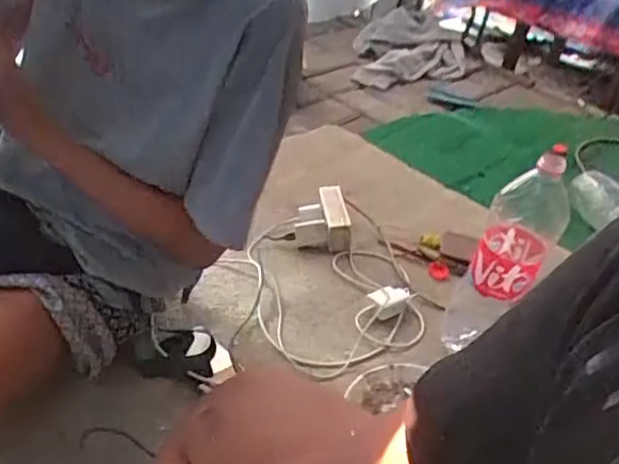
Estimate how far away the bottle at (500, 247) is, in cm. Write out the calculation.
Endpoints: (567, 145), (451, 352)
Real size ~ 32.0 cm
Size in the image = sqrt((567 - 451)**2 + (352 - 145)**2) = 237 px
Focal length ~ 650 px
Distance from the camera = focal length * real size / size in the image = 650 * 32.0 / 237 = 87.8 cm
